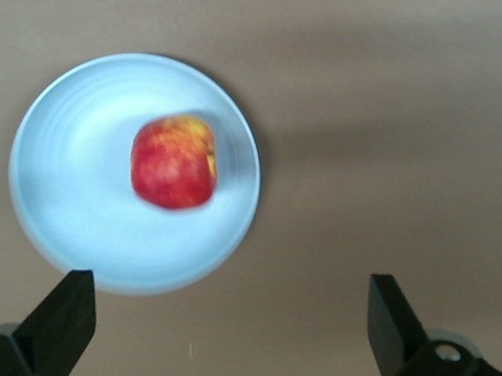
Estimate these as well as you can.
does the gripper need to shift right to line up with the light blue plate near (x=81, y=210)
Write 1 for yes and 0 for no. 0
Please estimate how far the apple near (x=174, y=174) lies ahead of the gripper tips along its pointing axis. Around 17.0cm forward.
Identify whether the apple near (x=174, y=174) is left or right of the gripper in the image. From what I can see, left.
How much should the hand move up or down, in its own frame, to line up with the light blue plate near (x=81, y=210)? It's 3.2cm down.
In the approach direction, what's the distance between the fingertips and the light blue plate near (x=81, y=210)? 23.3cm or so.
